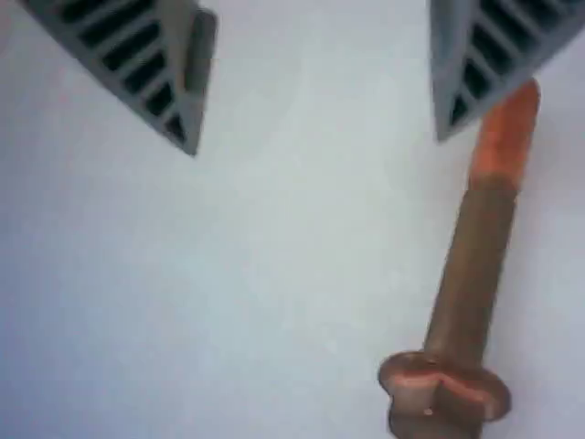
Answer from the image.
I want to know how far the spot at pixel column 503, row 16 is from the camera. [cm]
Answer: 7.0 cm
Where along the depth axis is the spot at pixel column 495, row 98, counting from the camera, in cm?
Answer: 8.7 cm
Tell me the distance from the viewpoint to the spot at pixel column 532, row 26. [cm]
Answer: 6.9 cm
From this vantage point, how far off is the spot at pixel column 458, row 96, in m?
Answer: 0.090 m
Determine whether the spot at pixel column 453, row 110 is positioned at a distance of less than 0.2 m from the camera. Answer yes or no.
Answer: yes
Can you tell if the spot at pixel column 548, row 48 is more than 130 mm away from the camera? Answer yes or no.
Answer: no
